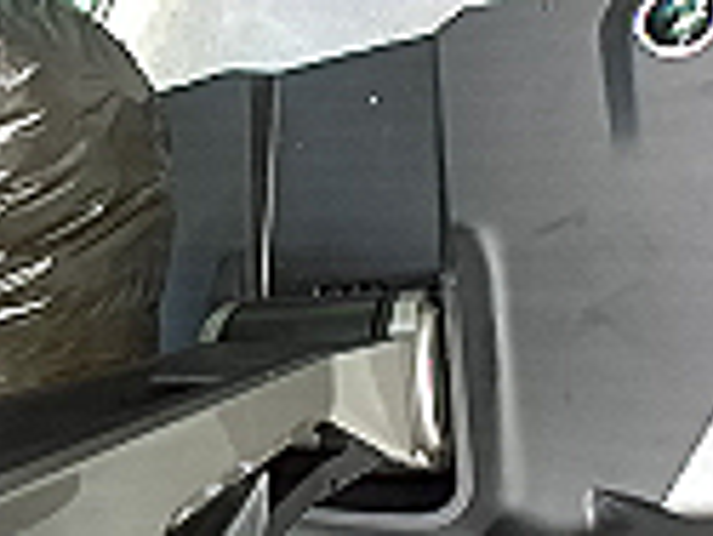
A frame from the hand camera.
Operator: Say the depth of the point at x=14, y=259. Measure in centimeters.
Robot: 23.7
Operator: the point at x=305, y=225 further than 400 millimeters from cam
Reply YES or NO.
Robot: YES.
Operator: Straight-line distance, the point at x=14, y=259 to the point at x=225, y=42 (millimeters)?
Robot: 669
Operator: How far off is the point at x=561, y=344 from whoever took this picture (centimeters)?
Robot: 39.1
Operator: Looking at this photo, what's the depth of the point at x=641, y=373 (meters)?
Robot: 0.375
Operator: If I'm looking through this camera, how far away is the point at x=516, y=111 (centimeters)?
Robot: 42.2
